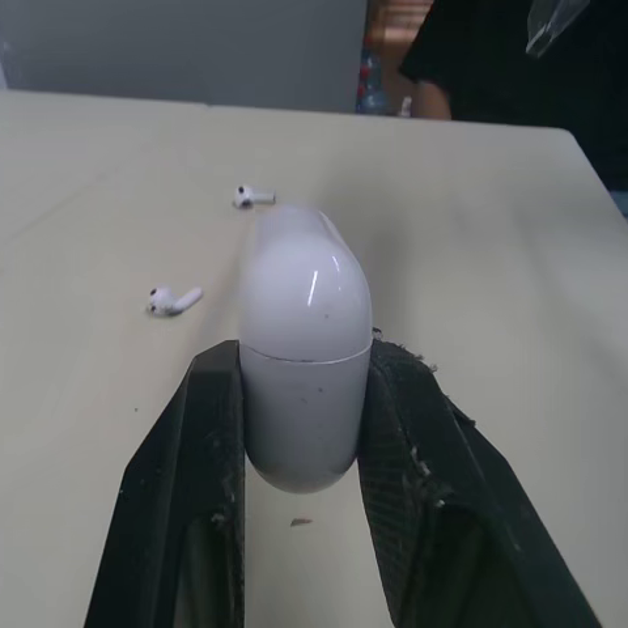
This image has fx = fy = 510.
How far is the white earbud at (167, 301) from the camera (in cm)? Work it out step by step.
Physical size: about 2.3 cm
Edge pixels: (149, 301), (196, 301)
Size in the image = 196 - 149 = 47 px
Depth = focal length * physical size / size in the image = 510 * 2.3 / 47 = 25.0 cm
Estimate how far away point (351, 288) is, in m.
0.07
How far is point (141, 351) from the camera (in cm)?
23.1
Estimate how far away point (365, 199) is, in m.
0.37
